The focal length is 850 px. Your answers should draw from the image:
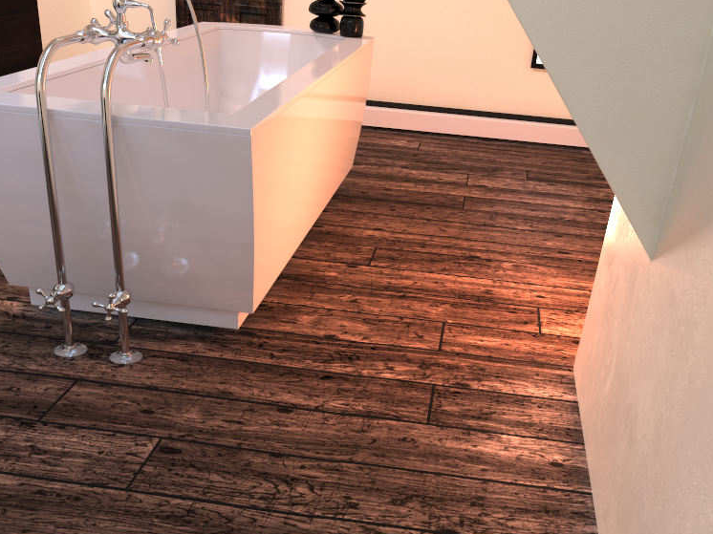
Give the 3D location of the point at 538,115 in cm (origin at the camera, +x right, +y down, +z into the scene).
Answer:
(113, -93, 530)

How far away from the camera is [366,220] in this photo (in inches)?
141

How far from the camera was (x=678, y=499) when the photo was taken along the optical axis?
1.22m

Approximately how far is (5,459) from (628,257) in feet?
4.73

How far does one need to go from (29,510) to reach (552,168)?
3565 mm

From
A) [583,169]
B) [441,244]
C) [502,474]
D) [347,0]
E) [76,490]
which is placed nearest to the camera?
[76,490]

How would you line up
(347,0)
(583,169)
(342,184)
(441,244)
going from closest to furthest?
(441,244)
(347,0)
(342,184)
(583,169)

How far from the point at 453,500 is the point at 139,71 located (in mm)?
2041

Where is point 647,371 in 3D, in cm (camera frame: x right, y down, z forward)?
(53, 19, 152)

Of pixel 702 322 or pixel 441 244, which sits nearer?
pixel 702 322

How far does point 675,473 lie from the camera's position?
125cm

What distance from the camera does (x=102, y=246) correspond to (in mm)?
2317

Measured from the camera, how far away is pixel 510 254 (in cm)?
329

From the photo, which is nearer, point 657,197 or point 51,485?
point 657,197

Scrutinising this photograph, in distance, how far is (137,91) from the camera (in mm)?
3118

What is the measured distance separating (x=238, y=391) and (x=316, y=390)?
8.0 inches

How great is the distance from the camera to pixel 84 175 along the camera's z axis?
217 centimetres

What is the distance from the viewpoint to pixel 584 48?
59.3 inches

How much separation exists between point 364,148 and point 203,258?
2.63 meters

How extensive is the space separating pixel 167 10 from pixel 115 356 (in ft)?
12.0

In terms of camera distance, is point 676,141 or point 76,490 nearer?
point 676,141

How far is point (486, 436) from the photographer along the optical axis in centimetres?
205

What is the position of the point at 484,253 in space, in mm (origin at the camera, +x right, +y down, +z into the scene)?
(495, -51, 3285)
